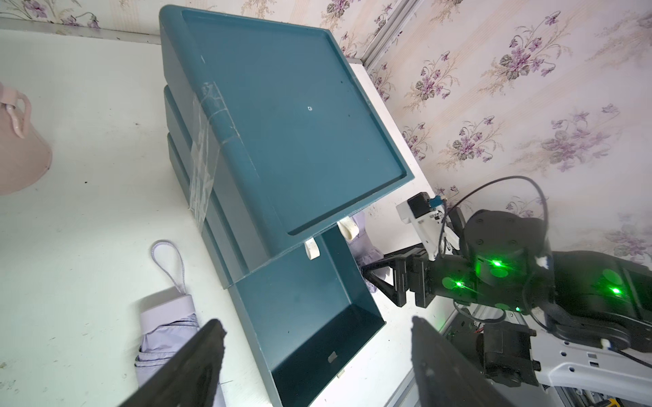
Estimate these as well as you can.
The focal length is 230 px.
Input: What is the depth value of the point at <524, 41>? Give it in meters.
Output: Somewhere near 0.544m.
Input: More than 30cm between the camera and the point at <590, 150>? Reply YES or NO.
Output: YES
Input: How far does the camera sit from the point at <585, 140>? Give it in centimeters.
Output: Somewhere near 51.8cm.
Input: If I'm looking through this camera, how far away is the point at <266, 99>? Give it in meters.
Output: The camera is 0.198m from the point at <266, 99>.
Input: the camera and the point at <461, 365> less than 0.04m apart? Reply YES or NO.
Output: NO
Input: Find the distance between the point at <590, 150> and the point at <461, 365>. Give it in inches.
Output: Somewhere around 29.1in.
